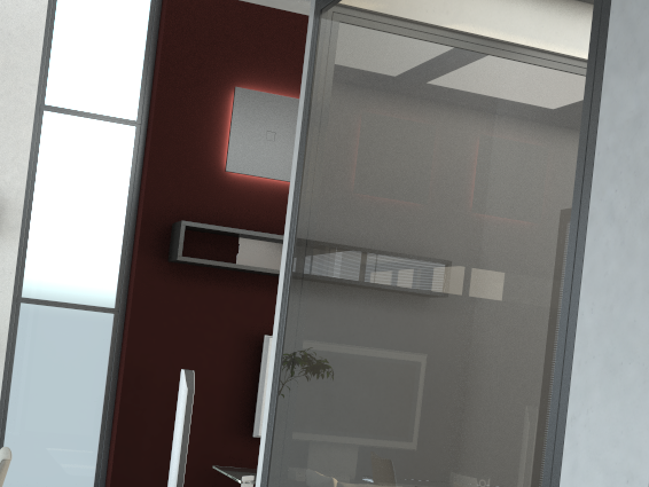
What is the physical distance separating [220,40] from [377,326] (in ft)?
18.5

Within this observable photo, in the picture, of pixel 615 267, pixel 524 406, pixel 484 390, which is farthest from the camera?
pixel 484 390

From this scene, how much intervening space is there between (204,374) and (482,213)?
5752mm

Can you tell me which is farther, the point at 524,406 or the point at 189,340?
the point at 189,340

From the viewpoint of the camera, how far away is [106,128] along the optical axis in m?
7.99

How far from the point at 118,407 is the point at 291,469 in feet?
15.2

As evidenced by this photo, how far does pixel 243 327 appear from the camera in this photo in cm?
809

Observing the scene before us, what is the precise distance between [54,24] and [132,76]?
2.33ft

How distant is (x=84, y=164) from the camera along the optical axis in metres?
7.90

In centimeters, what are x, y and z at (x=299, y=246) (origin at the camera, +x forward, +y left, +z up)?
(358, 9, -1)

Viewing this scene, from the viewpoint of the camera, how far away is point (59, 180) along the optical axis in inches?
308

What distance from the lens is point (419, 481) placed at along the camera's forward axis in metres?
2.54

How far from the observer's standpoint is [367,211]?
3084 millimetres

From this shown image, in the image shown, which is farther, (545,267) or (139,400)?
(139,400)

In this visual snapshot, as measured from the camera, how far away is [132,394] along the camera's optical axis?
772cm

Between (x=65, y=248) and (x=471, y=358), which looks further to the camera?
(x=65, y=248)

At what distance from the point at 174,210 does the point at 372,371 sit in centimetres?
525

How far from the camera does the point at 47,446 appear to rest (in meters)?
7.66

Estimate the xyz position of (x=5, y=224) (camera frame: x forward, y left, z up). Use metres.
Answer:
(7.44, 2.37, 0.15)

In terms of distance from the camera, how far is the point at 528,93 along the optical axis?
92.7 inches

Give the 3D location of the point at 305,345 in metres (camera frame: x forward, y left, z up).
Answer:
(3.40, 0.06, -0.34)

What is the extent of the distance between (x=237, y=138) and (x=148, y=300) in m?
1.47

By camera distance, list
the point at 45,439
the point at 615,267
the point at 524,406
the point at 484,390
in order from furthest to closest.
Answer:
the point at 45,439
the point at 484,390
the point at 524,406
the point at 615,267
